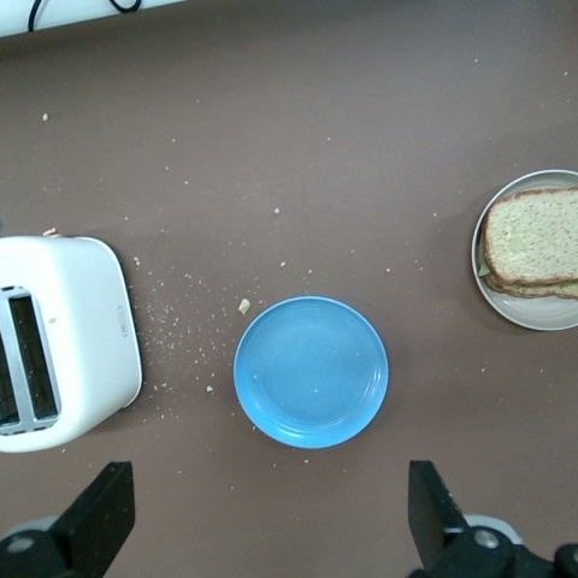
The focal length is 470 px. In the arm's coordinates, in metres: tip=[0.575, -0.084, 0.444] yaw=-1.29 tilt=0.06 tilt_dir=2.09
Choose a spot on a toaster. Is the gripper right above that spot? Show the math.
Toaster: at (37, 316)
Where the gripper would land: (315, 307)
Error right in the picture ≈ -0.271 m
Error up in the picture ≈ 0.014 m
Picture right, in the arm's axes = (cos(yaw), sin(yaw)) = (cos(-1.29), sin(-1.29)) = (0.277, -0.961)
Picture up, in the arm's axes = (-sin(yaw), cos(yaw)) = (0.961, 0.277)
Move = error right · picture right + error up · picture up = -0.271 · (0.277, -0.961) + 0.014 · (0.961, 0.277) = (-0.062, 0.264) m
Target = tip + move = (0.575, -0.084) + (-0.062, 0.264) = (0.513, 0.180) m
Length of the move = √((-0.062)² + 0.264²) = 0.271 m
Lined up (within 0.02 m)? 0.271 ≥ 0.02, so no
